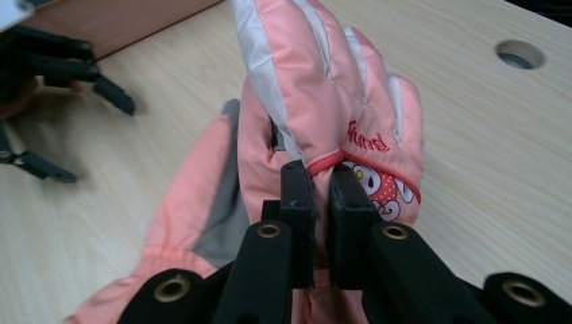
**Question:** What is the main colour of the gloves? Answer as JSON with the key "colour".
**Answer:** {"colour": "pink"}

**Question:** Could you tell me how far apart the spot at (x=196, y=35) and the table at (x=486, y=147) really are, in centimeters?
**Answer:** 33.4

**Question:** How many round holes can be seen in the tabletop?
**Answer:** one hole

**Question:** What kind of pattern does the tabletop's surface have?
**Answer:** light wood grain

